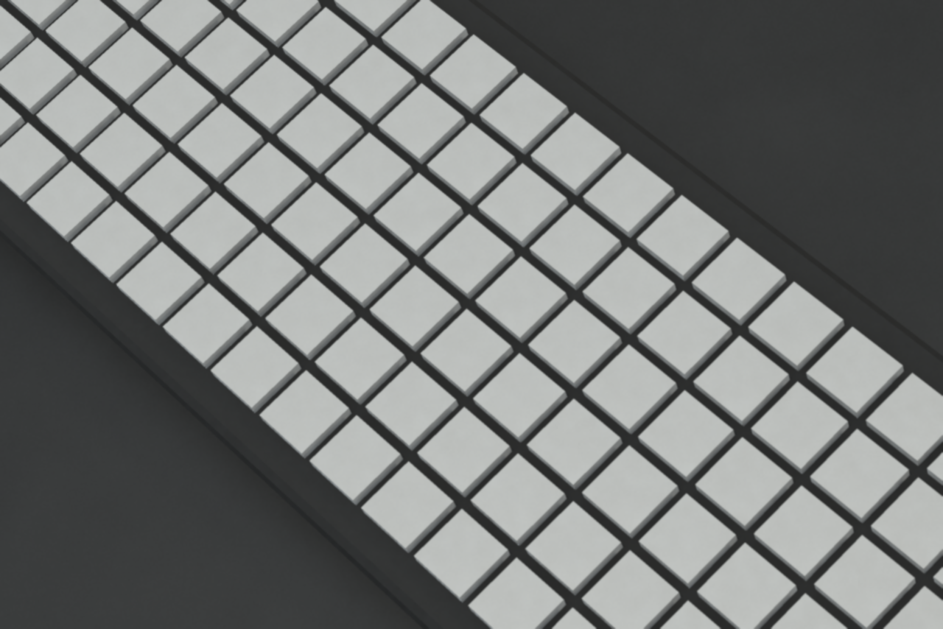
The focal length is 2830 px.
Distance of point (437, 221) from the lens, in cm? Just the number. 71.0
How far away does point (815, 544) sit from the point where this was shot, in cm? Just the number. 64.7
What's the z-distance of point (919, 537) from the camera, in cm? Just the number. 64.3
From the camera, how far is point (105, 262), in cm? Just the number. 72.5
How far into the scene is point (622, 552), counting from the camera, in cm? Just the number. 66.0
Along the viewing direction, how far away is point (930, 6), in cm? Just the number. 72.8
